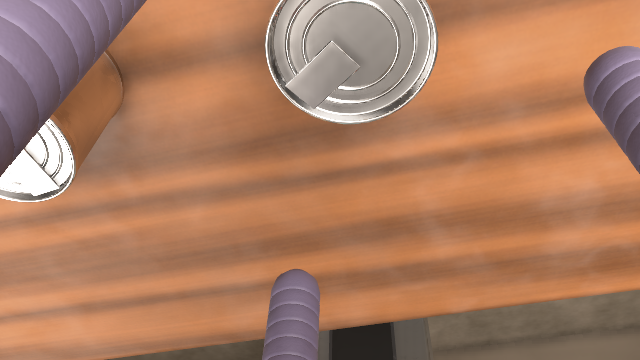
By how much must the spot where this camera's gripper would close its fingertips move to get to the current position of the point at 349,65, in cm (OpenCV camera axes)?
(0.2, -2.3, 3.4)

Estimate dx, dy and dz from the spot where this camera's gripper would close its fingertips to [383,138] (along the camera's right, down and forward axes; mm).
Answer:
(25, -6, 123)

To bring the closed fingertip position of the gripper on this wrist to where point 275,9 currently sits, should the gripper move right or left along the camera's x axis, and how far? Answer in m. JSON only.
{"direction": "left", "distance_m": 0.022}

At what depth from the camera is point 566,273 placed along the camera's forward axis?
32.5 centimetres

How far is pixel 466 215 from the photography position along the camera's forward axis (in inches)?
11.65

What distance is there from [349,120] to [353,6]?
0.135 ft

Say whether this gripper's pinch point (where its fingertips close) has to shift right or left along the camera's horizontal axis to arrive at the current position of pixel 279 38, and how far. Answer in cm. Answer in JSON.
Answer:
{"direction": "left", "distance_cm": 2.2}

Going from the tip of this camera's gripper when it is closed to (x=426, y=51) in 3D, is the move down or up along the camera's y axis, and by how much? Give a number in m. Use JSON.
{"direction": "up", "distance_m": 0.028}

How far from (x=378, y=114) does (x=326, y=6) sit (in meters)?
0.043

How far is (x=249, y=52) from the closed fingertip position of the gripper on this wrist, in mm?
112

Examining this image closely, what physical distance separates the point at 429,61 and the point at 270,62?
0.054m

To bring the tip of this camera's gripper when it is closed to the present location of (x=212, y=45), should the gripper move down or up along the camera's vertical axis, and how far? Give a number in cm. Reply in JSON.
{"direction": "up", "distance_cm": 4.6}

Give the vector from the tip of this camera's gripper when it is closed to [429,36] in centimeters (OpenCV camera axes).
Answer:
(2.8, -3.2, 2.8)

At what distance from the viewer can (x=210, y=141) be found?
0.880ft

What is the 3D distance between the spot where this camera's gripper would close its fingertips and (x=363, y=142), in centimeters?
12.6

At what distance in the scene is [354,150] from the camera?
0.269 metres

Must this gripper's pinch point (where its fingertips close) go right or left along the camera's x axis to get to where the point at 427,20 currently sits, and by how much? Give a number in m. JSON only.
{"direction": "right", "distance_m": 0.027}

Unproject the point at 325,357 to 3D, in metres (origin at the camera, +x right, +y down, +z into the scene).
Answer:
(0.010, 0.333, 0.952)

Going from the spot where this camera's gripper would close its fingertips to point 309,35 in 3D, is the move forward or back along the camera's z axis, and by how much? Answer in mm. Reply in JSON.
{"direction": "forward", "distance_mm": 30}

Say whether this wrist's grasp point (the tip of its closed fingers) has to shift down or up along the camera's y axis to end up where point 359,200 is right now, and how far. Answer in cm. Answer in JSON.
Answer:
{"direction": "down", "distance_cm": 2.8}
